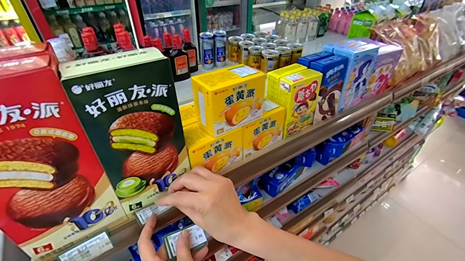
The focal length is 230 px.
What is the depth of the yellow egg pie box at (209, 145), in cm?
41.9
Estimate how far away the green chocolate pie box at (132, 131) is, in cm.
31.4
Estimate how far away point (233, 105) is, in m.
0.361
